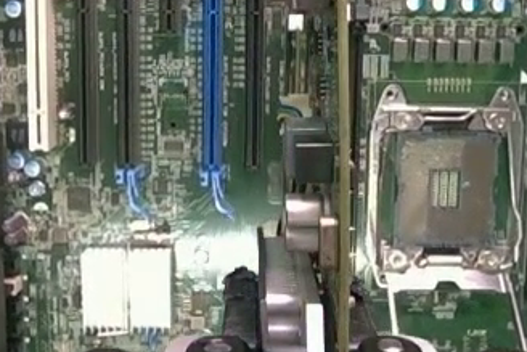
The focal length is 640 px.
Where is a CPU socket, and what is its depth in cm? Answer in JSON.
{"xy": [441, 221], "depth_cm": 31.5}
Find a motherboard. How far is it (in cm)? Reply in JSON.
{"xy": [148, 84], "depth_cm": 30.9}
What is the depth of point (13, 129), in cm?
30.7
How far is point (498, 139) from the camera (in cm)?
31.0
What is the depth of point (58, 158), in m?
0.312
